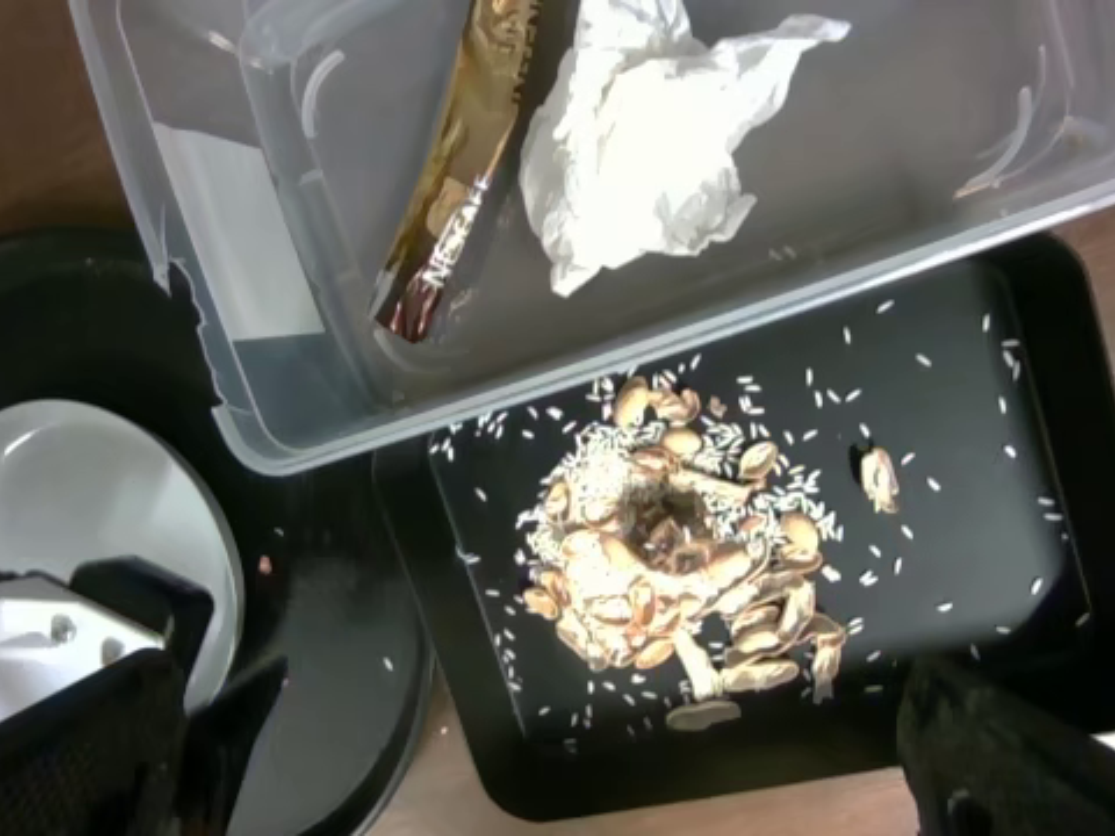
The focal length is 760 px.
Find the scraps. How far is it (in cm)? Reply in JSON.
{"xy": [695, 558], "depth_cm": 32.5}
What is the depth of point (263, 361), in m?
0.274
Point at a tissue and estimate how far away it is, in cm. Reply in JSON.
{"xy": [649, 140], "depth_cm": 24.8}
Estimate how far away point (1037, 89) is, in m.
0.273
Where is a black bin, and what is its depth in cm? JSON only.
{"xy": [1067, 579], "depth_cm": 29.9}
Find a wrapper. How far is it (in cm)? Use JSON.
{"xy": [463, 173], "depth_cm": 30.2}
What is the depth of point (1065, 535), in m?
0.297
